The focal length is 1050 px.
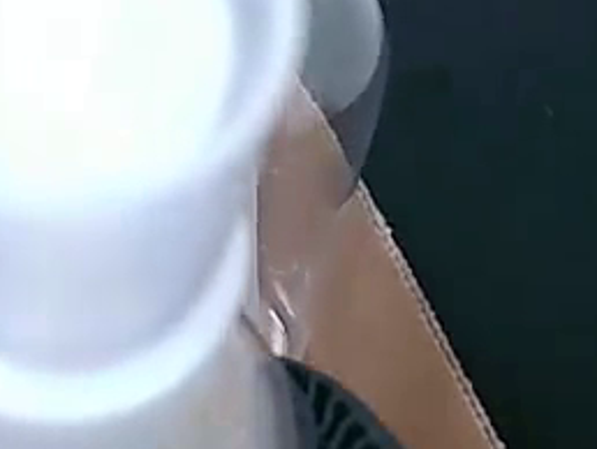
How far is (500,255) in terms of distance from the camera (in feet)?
0.839

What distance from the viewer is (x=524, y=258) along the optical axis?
0.843 ft

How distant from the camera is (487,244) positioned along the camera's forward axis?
0.843ft

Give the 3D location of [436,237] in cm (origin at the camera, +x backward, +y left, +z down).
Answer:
(-25.6, -3.2, 0.3)

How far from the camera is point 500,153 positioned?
277mm

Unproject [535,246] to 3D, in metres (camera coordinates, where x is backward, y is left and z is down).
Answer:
(-0.260, -0.055, 0.005)

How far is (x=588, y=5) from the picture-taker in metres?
0.326

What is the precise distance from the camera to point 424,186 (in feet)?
0.875

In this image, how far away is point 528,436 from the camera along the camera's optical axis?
0.743 ft

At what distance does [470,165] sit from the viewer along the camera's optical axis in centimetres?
27.3

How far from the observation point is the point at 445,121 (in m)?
0.283

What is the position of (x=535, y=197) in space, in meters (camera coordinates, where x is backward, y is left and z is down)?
(-0.270, -0.057, -0.006)
